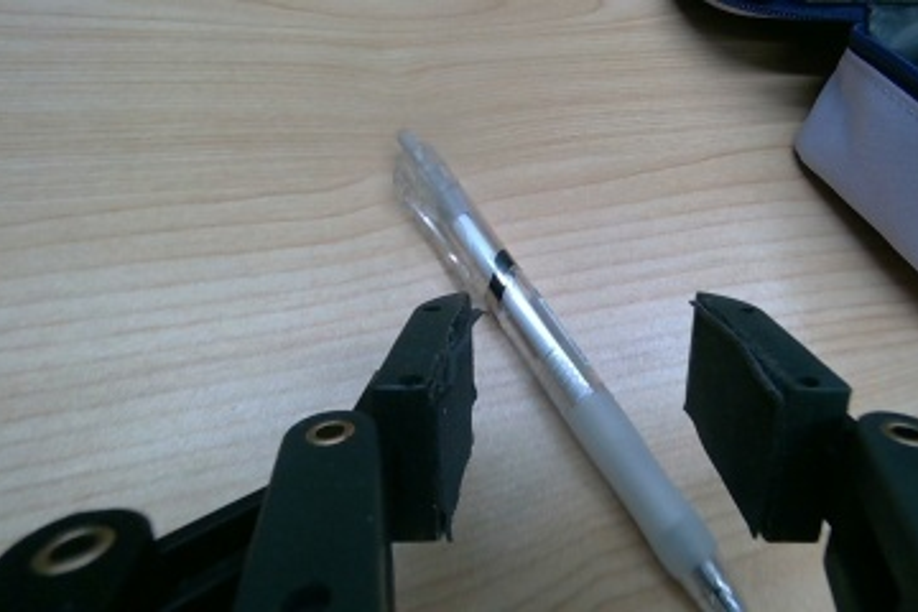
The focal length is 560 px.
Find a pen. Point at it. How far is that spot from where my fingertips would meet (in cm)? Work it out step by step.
Where the fingertips would meet: at (575, 343), depth: about 11.4 cm
Pen: at (462, 235), depth: about 14.2 cm
Forward = object depth - fingertip depth = 14.2 - 11.4 = 2.8 cm
Right of the fingertips: about -2.6 cm
Down from the fingertips: about -2.5 cm
Distance = sqrt(forward^2 + right^2 + down^2) = sqrt(2.8^2 + (-2.6)^2 + (-2.5)^2) = 4.6 cm
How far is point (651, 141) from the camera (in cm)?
18.6
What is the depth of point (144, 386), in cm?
11.8
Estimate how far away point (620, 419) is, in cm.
11.9
